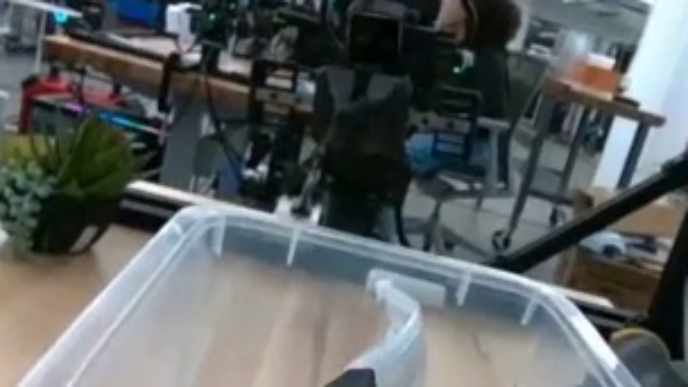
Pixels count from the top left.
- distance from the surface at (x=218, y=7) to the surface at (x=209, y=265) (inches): 91.2
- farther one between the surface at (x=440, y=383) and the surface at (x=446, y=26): surface at (x=446, y=26)
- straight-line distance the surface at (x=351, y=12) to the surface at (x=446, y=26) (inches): 4.1
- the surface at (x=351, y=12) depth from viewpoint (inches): 24.2
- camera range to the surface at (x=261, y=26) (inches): 114.2
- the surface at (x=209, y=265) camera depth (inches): 16.9
